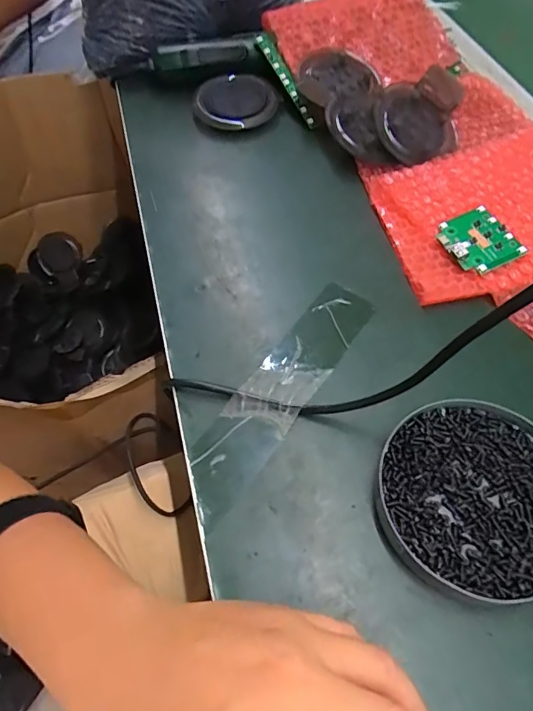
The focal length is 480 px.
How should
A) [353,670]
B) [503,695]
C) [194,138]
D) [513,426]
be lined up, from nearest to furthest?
[353,670] → [503,695] → [513,426] → [194,138]

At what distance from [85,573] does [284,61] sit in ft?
1.649

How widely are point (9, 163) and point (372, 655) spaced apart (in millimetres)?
923

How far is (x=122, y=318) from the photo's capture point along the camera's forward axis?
3.222ft

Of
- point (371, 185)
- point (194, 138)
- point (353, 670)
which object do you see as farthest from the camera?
point (194, 138)

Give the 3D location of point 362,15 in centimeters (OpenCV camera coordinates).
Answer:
(10.6, -37.4, 52.8)

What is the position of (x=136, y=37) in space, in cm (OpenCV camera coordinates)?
(-14.9, -36.4, 54.8)

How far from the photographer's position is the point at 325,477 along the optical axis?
302 mm

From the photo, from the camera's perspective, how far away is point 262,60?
0.518 m

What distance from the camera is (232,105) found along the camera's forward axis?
504mm

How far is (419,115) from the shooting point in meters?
0.479

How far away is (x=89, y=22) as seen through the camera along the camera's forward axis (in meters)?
0.525

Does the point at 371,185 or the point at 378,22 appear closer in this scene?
the point at 371,185

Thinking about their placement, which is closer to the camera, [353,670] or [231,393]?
[353,670]

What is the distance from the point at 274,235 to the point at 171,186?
0.127 m

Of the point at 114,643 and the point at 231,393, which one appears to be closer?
the point at 114,643

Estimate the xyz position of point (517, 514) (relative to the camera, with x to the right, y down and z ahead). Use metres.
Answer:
(0.141, 0.090, 0.272)

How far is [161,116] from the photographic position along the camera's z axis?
0.525 m

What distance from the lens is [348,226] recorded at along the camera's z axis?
422mm

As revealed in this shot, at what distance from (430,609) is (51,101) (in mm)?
844

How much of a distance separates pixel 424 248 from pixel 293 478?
21.9 cm

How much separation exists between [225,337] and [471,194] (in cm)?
24.7

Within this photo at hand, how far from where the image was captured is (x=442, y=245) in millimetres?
391
